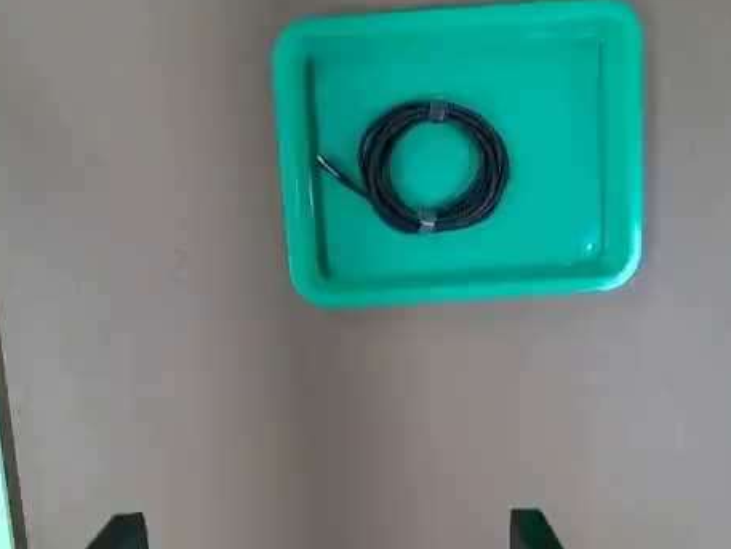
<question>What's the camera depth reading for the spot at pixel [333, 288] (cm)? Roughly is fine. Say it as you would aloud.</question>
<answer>sixty centimetres</answer>
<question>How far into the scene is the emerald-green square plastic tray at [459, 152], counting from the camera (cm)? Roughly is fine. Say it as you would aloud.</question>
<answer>sixty centimetres</answer>
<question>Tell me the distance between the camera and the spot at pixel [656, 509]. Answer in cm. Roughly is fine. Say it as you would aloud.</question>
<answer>sixty-four centimetres</answer>
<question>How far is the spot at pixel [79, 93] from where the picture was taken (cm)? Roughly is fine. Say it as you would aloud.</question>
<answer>sixty-one centimetres</answer>
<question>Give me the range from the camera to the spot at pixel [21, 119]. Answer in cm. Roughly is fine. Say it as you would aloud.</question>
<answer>sixty-one centimetres</answer>
